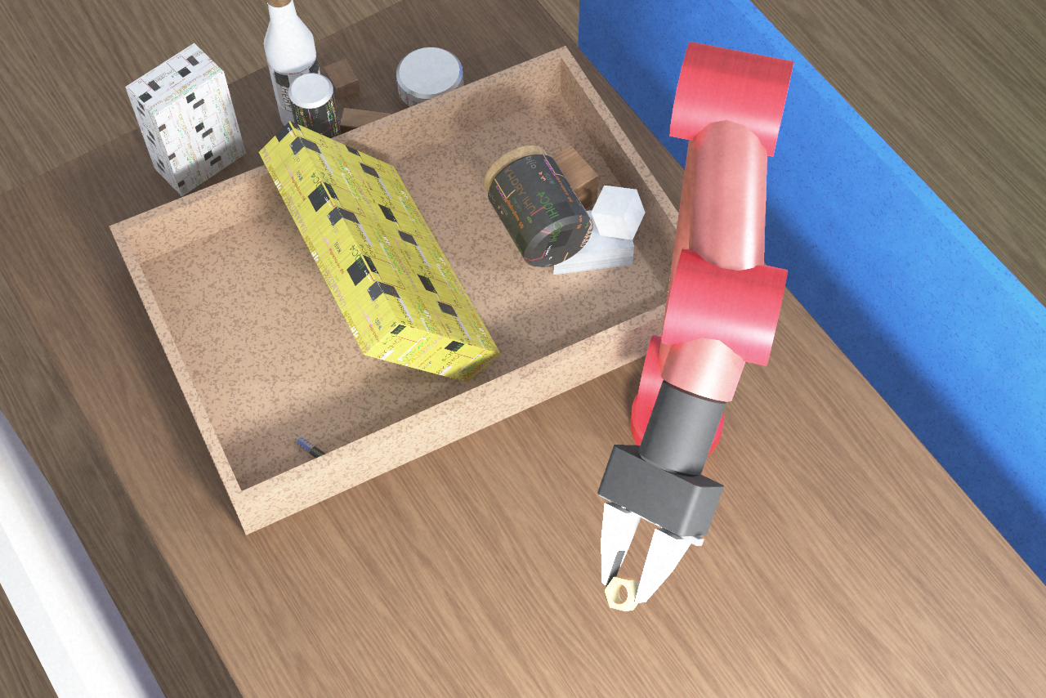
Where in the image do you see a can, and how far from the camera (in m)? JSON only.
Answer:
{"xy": [427, 74], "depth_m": 1.960}

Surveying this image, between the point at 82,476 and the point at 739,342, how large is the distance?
62.89 inches

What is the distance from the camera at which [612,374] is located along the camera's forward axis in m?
1.782

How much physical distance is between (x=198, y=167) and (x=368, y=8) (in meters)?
1.208

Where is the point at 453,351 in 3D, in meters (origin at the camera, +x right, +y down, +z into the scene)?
(-0.077, 0.003, 1.699)

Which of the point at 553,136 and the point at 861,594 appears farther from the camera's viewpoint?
the point at 553,136

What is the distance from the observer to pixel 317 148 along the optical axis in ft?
5.707

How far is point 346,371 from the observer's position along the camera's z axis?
1783 mm

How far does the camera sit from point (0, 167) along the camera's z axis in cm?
283.1

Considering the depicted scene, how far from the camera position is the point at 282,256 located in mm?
1863

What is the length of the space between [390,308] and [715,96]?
0.510 m

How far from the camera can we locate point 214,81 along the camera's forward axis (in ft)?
5.928

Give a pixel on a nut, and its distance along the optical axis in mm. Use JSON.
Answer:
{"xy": [614, 592], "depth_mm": 1281}

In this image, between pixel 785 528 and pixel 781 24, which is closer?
pixel 785 528

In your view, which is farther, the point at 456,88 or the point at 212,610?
the point at 456,88

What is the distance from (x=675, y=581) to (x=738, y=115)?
61.4 centimetres

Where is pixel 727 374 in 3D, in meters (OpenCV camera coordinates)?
(0.162, 0.020, 1.221)

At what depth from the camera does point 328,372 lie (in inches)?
70.20

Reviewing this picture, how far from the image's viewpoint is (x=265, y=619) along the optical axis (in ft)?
5.373
